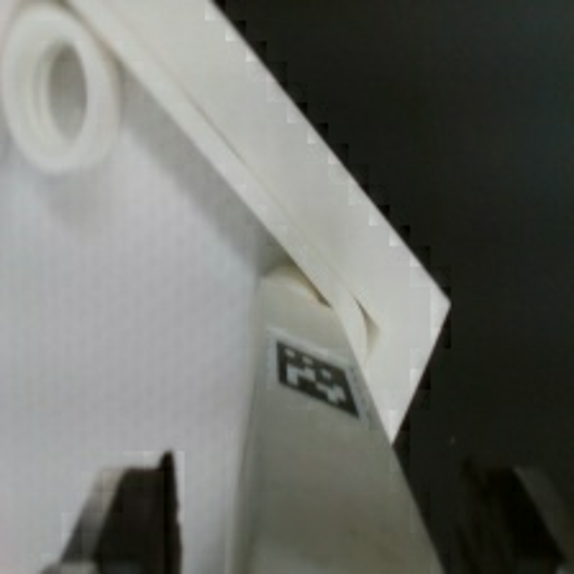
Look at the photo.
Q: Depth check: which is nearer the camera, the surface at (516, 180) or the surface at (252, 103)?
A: The surface at (252, 103)
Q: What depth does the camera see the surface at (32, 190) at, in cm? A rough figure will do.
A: 17 cm
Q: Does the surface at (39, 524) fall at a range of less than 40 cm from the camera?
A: Yes
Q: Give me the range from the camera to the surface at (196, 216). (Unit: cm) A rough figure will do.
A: 18 cm
